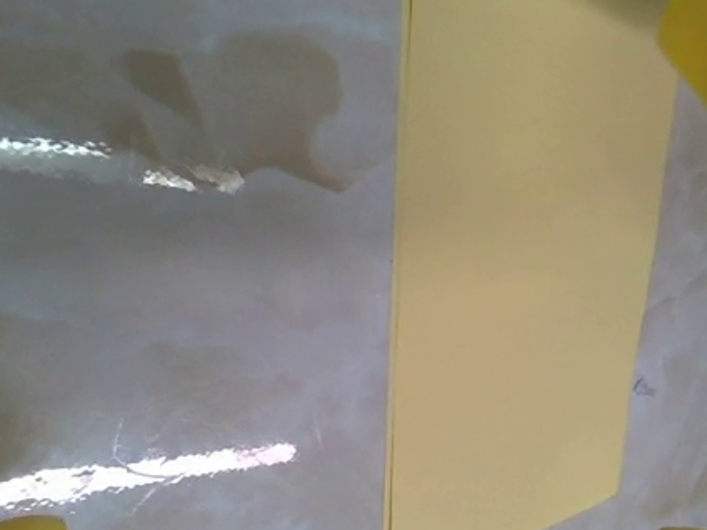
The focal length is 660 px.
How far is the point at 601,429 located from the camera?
202 millimetres

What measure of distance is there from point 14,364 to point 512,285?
0.112m

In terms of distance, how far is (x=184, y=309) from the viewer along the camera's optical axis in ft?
0.380

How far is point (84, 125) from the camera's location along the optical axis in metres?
0.101

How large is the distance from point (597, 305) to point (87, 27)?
0.484 feet

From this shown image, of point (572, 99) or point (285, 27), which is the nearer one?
point (285, 27)

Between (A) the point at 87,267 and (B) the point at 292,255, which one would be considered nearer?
(A) the point at 87,267

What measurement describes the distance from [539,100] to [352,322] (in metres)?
0.069

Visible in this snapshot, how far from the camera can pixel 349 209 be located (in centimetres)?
13.2

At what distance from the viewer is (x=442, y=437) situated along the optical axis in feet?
0.527

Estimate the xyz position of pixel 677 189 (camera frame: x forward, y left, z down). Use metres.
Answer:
(0.197, -0.097, -0.023)

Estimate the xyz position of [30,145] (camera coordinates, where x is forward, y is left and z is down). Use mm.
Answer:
(97, 47, -17)

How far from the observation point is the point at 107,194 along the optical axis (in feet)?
0.344

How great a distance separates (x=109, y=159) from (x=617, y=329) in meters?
0.153

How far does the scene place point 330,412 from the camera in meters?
0.139

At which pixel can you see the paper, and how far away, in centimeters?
[526,242], 16.3 centimeters

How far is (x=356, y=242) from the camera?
13.4 cm

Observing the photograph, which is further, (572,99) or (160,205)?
(572,99)
